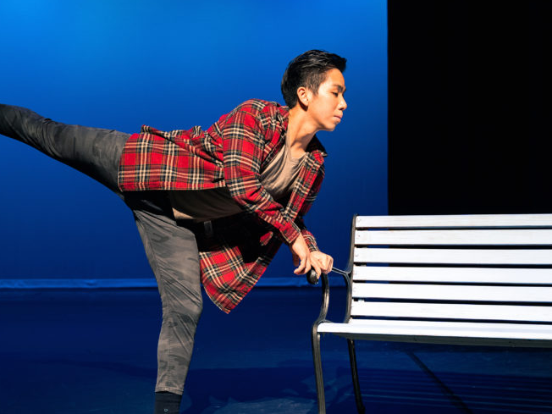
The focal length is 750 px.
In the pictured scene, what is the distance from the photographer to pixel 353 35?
7.77m

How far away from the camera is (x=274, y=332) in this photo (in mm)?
4700

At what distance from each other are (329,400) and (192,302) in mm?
887

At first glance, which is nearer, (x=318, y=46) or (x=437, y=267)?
(x=437, y=267)

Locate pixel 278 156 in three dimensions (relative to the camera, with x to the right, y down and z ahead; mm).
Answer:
(6, -157, 2329)

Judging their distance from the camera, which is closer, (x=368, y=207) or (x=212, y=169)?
(x=212, y=169)

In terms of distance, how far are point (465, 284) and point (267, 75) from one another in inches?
212

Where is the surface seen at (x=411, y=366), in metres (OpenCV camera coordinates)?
(0.64, 0.75, 3.57)

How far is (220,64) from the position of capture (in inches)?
306

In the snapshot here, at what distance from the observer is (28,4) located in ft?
25.5

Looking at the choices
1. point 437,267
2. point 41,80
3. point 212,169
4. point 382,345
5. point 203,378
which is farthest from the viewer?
point 41,80

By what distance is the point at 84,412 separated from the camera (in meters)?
2.68

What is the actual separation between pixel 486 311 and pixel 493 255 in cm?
21

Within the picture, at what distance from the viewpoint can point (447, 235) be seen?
8.99 ft

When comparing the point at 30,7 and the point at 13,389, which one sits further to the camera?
the point at 30,7

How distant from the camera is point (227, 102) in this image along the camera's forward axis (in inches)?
305

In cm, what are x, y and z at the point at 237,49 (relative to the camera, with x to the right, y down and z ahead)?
(-40, -162, 777)

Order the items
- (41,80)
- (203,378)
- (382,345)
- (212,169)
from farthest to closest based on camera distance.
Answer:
(41,80), (382,345), (203,378), (212,169)

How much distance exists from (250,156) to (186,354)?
640 millimetres

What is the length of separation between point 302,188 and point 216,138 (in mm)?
343

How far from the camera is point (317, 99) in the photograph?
7.44ft

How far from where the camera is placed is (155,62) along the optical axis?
7.77m

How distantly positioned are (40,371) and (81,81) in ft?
15.9
